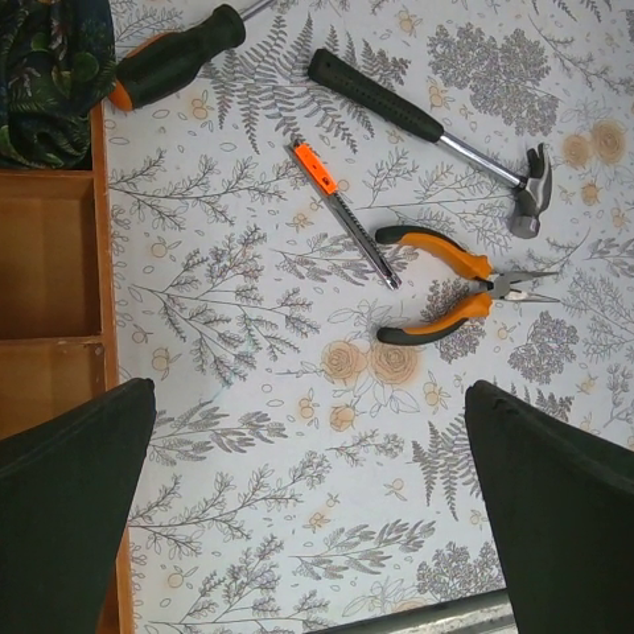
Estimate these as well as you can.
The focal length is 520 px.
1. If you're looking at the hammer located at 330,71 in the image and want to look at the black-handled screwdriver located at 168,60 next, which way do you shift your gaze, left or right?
Left
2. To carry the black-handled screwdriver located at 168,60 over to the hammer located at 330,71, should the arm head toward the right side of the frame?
Yes
